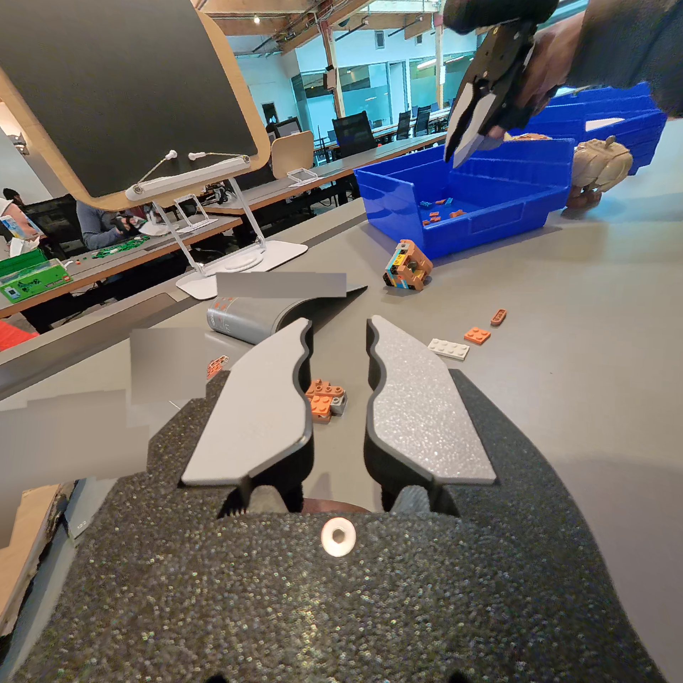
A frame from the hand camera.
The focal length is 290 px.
Question: Work out how far point <164, 214> is from the camera's viewpoint. Use cm.
Answer: 49.2 cm.

Question: Is point <342, 485> out past 10 cm from the camera? Write 1 for yes and 0 for no.
Answer: 1

Question: Between point <37, 346> and point <286, 239>, which is at greater depth?
Answer: Point <286, 239>.

Question: 10 cm: is point <50, 566> farther than that from the camera? Write 1 for yes and 0 for no.
Answer: 1

Question: Looking at this photo, what's the depth of point <77, 223> (cm)?
Answer: 270.8 cm.

Question: Where along the depth axis is point <543, 487>, counting from the camera (cm)?
Answer: 6.1 cm.

